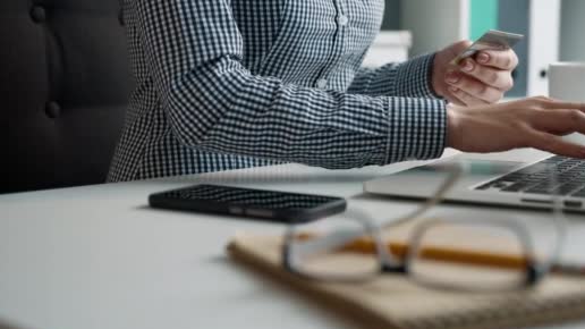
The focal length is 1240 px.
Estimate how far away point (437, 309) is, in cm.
58.1
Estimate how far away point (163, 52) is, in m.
1.011
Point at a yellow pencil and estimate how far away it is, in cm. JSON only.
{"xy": [472, 256], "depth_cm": 63.3}
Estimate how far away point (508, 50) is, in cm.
121.6
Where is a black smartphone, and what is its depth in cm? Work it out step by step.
Location: (248, 203)
Edge pixels: (149, 196), (346, 208)
Apparent size = sqrt((346 - 149)^2 + (208 - 196)^2) = 197 px
Physical size ≈ 13.6 cm
Distance = focal length * physical size / apparent size = 1240 * 13.6 / 197 = 85.6 cm
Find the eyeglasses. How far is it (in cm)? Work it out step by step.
Location: (430, 245)
Edge pixels: (282, 250), (561, 243)
Apparent size = sqrt((561 - 282)^2 + (250 - 243)^2) = 279 px
Physical size ≈ 14.4 cm
Distance = focal length * physical size / apparent size = 1240 * 14.4 / 279 = 64.0 cm
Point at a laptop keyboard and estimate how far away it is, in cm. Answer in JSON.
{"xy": [574, 177], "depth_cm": 94.4}
